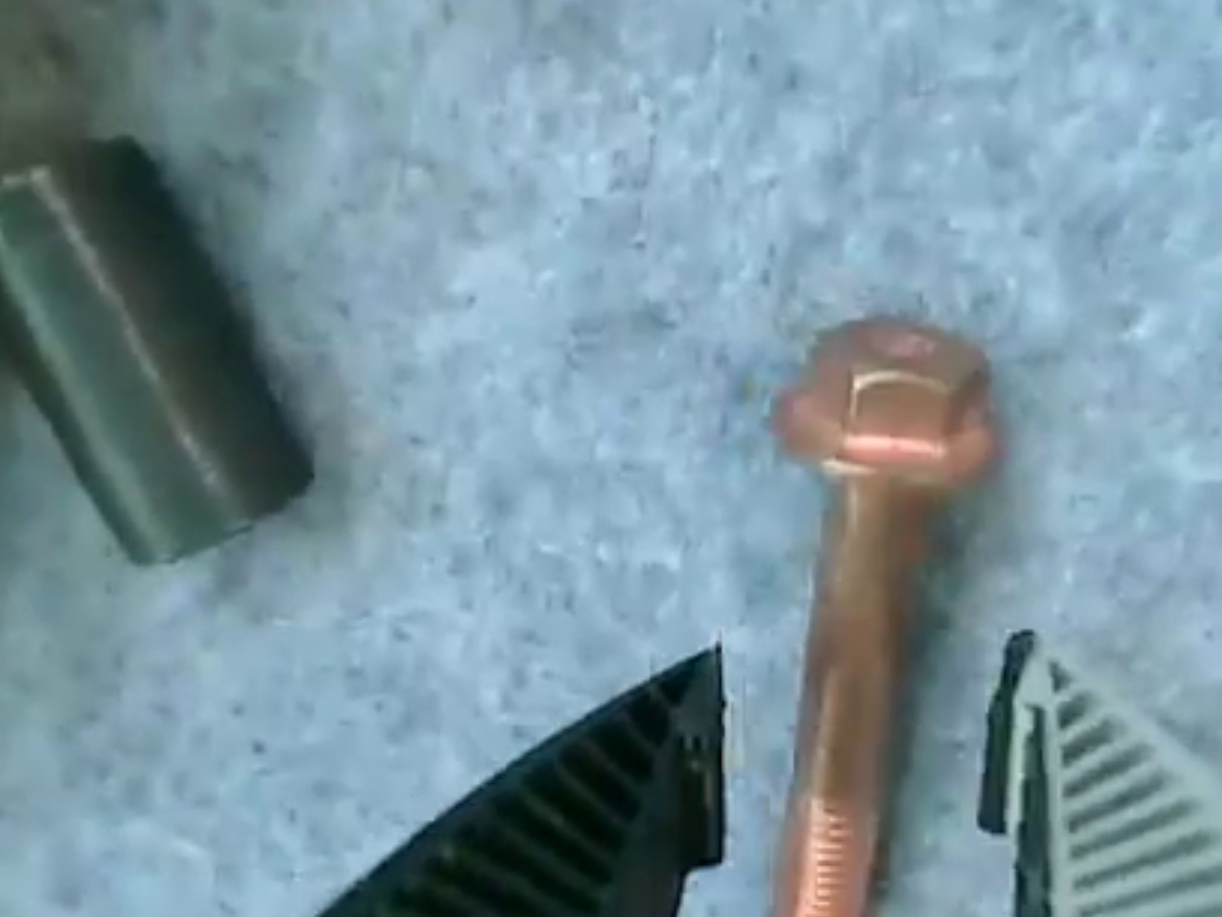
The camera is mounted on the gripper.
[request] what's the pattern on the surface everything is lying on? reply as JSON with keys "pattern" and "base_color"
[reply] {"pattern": "speckled", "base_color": "light blue-grey"}
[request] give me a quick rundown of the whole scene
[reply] A copper-coloured hex bolt with a flanged head lies on a mottled blue-grey surface, with its shank running down between two ribbed gripper fingers. A shiny dark metal cylinder lies off to the left, partly cut off by the edge of the photo.
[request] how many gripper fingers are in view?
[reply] Two fingers
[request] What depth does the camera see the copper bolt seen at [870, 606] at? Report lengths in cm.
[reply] 12.5
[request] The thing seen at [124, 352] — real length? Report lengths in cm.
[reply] 3.4
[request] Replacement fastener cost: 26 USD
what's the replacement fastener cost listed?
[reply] The replacement fastener cost is 26 USD.
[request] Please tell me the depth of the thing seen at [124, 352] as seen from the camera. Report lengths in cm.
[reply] 11.2
